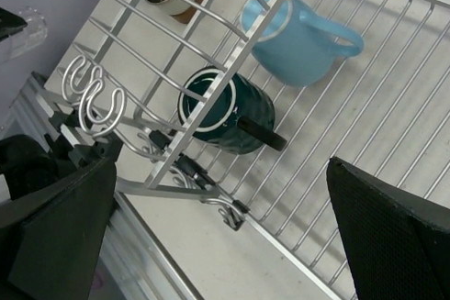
1. Imagine arms parked at each side of the frame. Which arm, right or left, would need to stretch more to reach the dish rack at x=410, y=110?
[1] right
[2] left
2
2. Of the two upright gridlines in a rule-of-thirds overlay, which one, left or right, is more distant from the light-blue mug?
[1] left
[2] right
1
3. Starting from the centre of the picture, which direction leads away from the light-blue mug, left or right?
[1] left
[2] right
1
